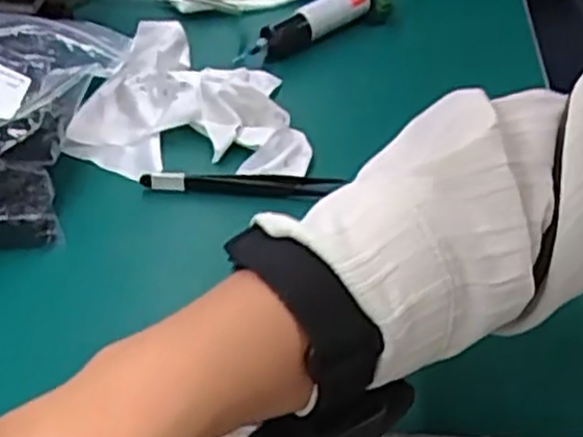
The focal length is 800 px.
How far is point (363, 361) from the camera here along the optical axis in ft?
0.896

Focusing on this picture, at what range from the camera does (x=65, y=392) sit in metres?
0.259

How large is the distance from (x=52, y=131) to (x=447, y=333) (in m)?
0.274

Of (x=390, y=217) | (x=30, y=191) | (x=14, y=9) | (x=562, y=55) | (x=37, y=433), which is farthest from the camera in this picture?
(x=562, y=55)

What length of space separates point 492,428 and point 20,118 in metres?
0.296

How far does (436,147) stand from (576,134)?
0.051 meters

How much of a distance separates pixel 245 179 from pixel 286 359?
21.8 cm

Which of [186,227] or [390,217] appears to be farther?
[186,227]

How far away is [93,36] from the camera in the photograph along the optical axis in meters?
0.505

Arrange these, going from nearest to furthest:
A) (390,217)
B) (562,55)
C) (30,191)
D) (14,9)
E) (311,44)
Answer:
(390,217) < (30,191) < (14,9) < (311,44) < (562,55)

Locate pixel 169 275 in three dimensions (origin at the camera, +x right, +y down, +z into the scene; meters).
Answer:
(-0.071, 0.033, 0.468)

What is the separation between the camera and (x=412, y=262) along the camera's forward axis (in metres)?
0.272

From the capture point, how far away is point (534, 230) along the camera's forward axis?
0.285 meters

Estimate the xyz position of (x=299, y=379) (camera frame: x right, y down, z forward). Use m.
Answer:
(0.003, 0.053, 0.267)

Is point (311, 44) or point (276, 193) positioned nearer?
point (276, 193)

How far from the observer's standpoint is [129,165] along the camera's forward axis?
1.602ft

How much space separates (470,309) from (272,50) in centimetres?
35.2

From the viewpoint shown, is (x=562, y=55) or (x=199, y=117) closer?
(x=199, y=117)

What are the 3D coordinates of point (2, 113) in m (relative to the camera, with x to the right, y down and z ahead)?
(-0.160, -0.058, 0.447)

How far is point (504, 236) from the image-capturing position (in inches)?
10.98

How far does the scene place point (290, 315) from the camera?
0.851 feet

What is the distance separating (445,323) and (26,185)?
0.261 meters

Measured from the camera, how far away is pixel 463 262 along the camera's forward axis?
278 millimetres
